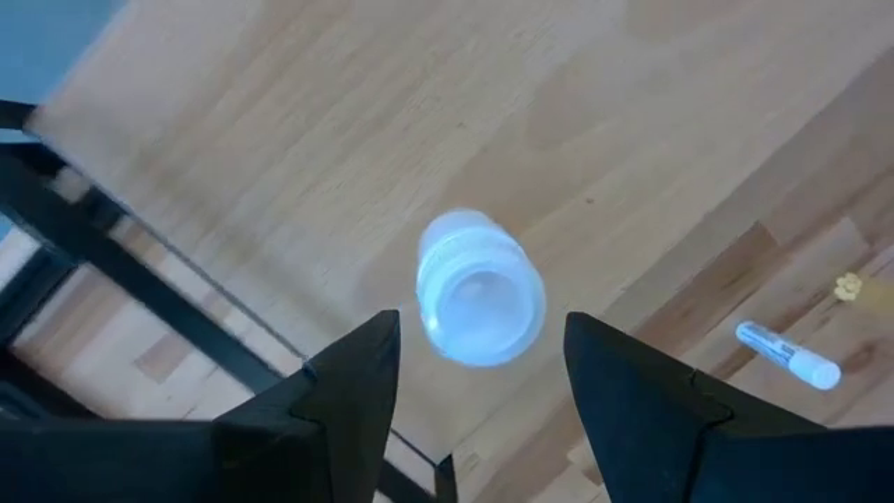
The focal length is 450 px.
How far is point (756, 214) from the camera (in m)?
0.33
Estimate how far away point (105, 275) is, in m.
0.13
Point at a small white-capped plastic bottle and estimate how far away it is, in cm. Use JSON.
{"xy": [479, 284], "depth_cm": 11.1}
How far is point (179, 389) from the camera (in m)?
0.34
